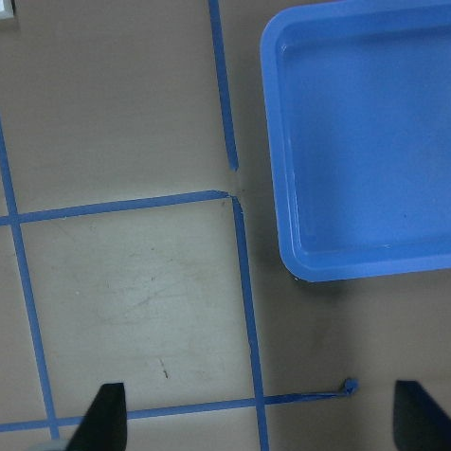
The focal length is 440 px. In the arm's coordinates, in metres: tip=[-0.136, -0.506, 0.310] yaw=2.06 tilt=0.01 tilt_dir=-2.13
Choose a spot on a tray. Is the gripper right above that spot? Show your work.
Tray: at (397, 106)
Going straight down, the gripper lands at: (243, 252)
Gap right in the image ≈ 0.160 m
Gap up in the image ≈ 0.151 m
Image right, in the arm's axes = (cos(yaw), sin(yaw)) = (cos(2.06), sin(2.06)) = (-0.470, 0.883)
Image up, in the arm's axes = (-sin(yaw), cos(yaw)) = (-0.883, -0.470)
Move = gap right * image right + gap up * image up = 0.160 * (-0.470, 0.883) + 0.151 * (-0.883, -0.470) = (-0.209, 0.070) m
Target = tip + move = (-0.136, -0.506) + (-0.209, 0.070) = (-0.345, -0.436) m
Distance to move = sqrt((-0.209)^2 + 0.070^2) = 0.220 m
Lined up (within 0.02 m)? 0.220 >= 0.02, so no
